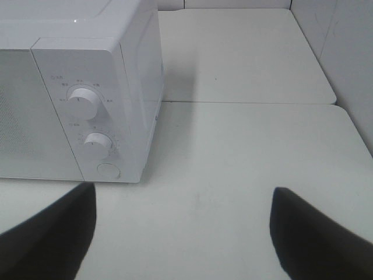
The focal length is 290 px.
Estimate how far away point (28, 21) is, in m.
0.376
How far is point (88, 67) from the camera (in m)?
0.334
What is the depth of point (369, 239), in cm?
40.3
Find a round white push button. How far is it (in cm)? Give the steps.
Location: (108, 171)
Endpoints: (98, 171), (119, 171)
Size in pixels = 119 - 98 = 21 px
True size ~ 3.4 cm
Distance from the camera = focal length * true size / size in pixels = 290 * 3.4 / 21 = 47.0 cm
